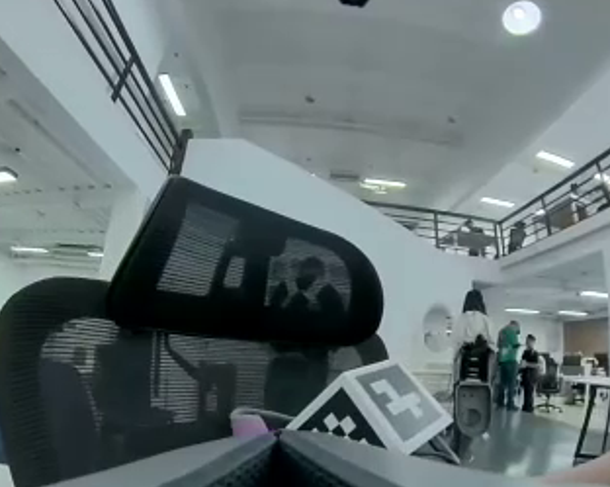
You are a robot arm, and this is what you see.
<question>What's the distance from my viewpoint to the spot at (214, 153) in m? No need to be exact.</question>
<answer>3.7</answer>
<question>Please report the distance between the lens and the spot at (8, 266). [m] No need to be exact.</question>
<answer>4.7</answer>
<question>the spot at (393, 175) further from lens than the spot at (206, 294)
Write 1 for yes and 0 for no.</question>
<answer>1</answer>
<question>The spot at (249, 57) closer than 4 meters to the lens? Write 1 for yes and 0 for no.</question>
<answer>0</answer>
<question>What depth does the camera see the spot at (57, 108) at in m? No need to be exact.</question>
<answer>1.5</answer>
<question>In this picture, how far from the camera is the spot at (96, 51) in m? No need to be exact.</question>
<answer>1.9</answer>
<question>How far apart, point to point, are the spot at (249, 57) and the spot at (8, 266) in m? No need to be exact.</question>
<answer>6.7</answer>
